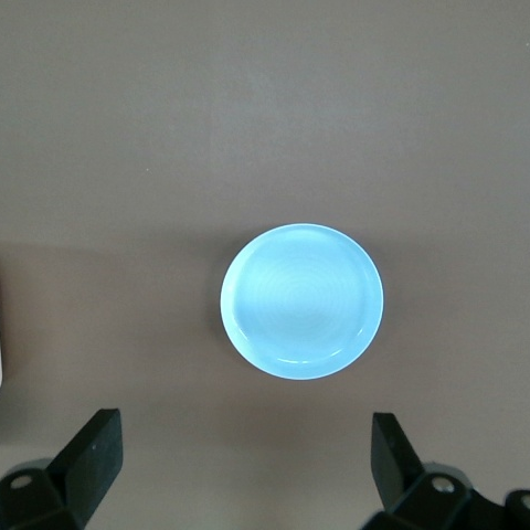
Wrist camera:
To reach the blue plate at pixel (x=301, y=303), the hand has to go right.
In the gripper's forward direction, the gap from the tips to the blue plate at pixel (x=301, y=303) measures 13.2 inches.
